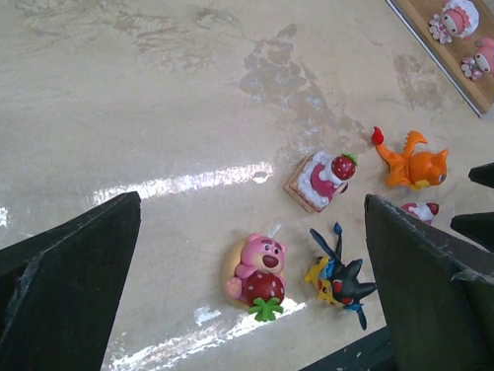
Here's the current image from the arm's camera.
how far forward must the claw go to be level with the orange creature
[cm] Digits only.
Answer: 16.1
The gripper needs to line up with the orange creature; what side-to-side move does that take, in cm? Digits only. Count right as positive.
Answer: 16.3
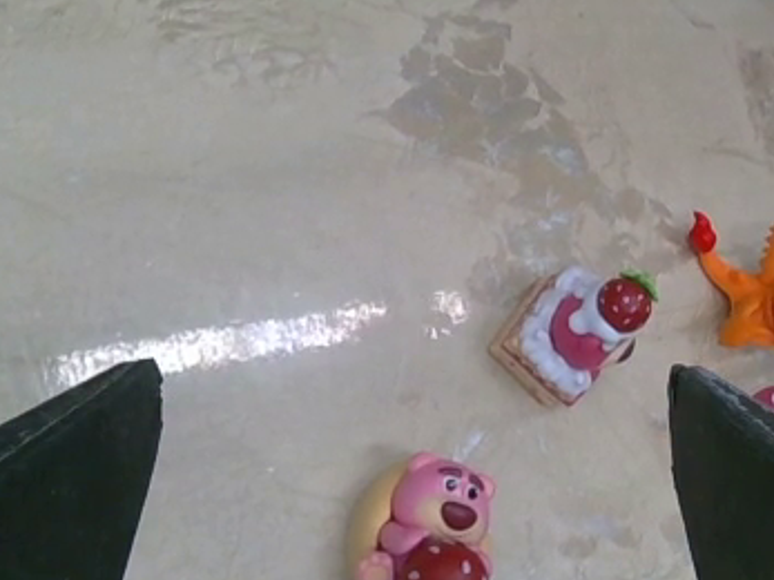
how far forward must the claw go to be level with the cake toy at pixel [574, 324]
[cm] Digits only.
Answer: 12.0
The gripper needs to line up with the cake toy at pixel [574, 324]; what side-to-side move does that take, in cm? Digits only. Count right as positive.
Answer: 5.4
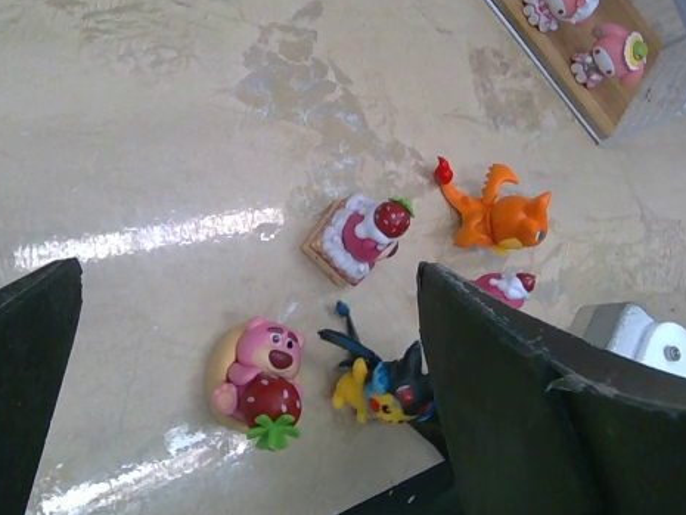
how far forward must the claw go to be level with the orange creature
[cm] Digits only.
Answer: 16.0
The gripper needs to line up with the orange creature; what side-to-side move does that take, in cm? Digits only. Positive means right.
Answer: 17.0
